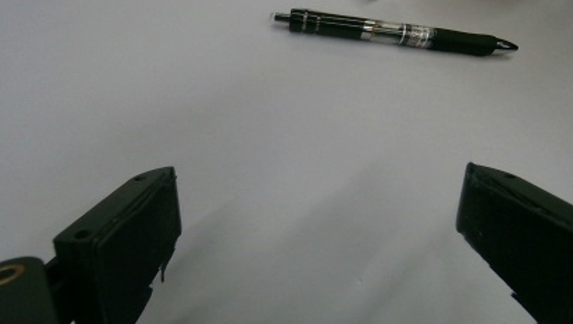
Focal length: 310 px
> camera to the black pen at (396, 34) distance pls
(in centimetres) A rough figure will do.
~18 cm
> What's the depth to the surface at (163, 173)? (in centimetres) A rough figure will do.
~8 cm
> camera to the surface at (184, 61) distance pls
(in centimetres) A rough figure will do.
~16 cm
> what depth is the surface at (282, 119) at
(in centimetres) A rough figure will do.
~15 cm
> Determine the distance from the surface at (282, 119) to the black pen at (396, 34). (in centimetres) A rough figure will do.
~9 cm
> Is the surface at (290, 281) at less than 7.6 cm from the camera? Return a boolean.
false
